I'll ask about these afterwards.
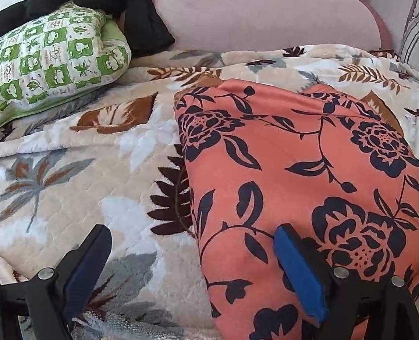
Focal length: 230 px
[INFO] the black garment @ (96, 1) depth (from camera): 35.3 centimeters
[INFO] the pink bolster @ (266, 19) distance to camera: 41.3 centimeters
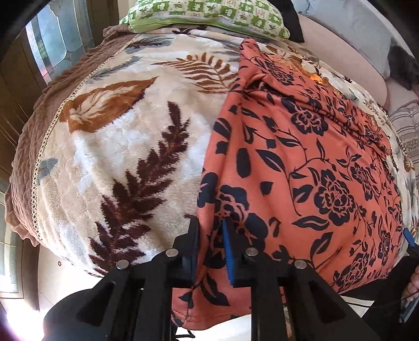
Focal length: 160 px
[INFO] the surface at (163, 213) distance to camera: 12.6 centimeters
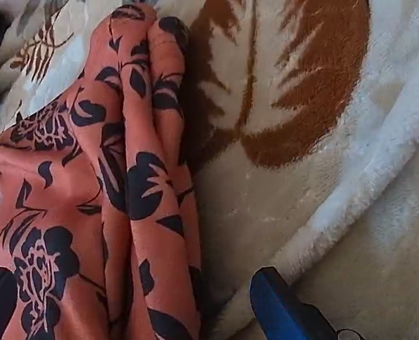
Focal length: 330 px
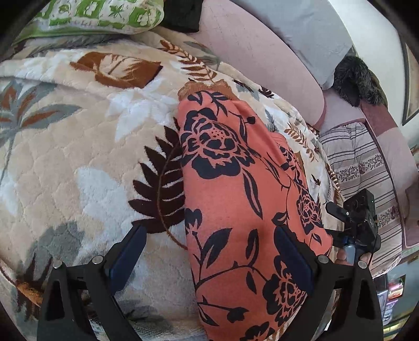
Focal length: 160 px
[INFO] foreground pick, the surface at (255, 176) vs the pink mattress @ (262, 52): the surface at (255, 176)
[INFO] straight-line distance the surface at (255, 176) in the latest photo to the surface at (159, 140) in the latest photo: 10.3 centimeters
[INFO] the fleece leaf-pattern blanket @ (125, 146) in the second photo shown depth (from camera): 14.3 centimeters
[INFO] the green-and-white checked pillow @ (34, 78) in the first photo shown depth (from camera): 26.7 centimeters
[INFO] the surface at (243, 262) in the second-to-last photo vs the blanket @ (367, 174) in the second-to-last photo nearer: the blanket @ (367, 174) in the second-to-last photo
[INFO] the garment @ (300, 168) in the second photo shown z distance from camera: 15.6 centimeters
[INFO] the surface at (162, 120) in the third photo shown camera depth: 13.7 centimeters
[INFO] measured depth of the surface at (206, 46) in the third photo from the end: 27.8 centimeters
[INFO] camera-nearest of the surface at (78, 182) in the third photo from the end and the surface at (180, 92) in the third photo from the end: the surface at (78, 182) in the third photo from the end
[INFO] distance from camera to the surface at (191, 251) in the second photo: 7.9 centimeters
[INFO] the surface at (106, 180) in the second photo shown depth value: 12.4 centimeters
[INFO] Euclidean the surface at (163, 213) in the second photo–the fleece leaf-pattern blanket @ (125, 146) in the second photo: 7.8 centimeters
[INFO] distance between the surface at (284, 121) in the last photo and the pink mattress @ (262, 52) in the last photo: 21.1 centimeters
